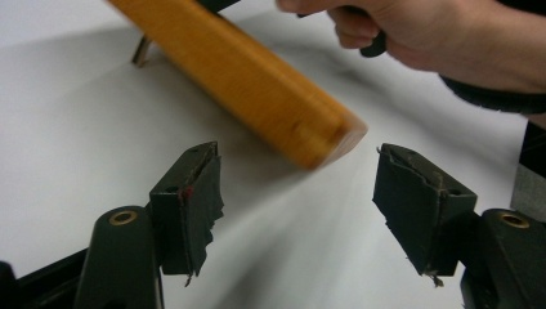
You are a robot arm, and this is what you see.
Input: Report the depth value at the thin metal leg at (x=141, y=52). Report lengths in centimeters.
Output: 19.9
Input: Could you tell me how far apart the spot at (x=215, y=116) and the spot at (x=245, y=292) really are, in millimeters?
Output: 113
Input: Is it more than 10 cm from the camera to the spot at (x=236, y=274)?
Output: yes
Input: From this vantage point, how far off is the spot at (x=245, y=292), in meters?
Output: 0.131
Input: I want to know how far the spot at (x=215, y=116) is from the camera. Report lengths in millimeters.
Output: 192
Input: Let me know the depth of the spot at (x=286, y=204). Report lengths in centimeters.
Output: 16.4
